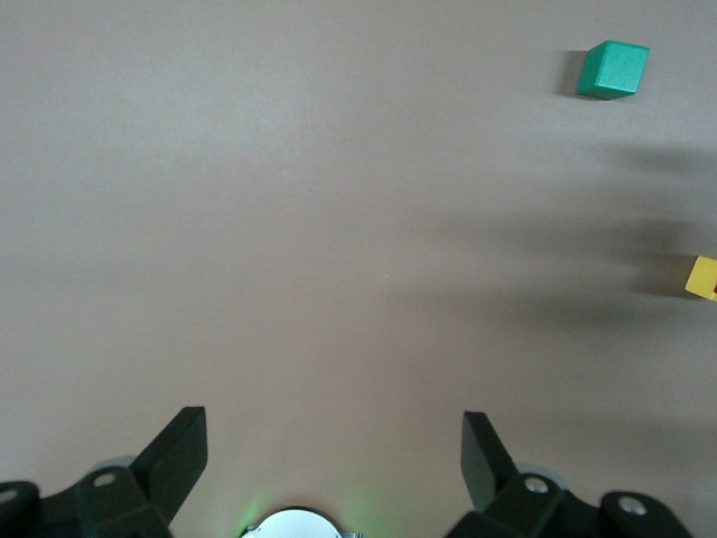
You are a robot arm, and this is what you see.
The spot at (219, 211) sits 58.6 cm from the camera.
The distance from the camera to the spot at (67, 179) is 58.2 cm.
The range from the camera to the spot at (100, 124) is 56.4 cm.
